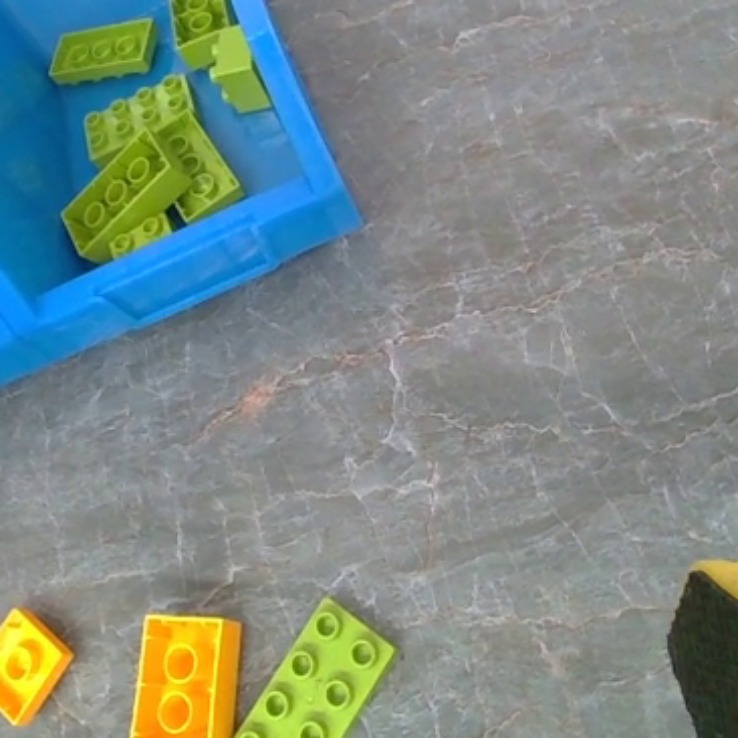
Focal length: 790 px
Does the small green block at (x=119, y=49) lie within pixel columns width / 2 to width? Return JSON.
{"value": "no"}
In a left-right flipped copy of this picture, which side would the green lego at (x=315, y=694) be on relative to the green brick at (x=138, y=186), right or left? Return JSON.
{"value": "left"}
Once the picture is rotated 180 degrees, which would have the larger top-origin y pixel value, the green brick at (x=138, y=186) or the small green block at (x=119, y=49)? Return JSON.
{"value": "the small green block"}
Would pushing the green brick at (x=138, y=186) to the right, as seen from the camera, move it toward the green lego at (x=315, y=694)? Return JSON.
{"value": "yes"}
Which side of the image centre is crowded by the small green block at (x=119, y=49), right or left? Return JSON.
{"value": "left"}
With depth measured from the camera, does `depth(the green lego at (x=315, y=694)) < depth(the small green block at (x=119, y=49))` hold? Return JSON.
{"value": "yes"}
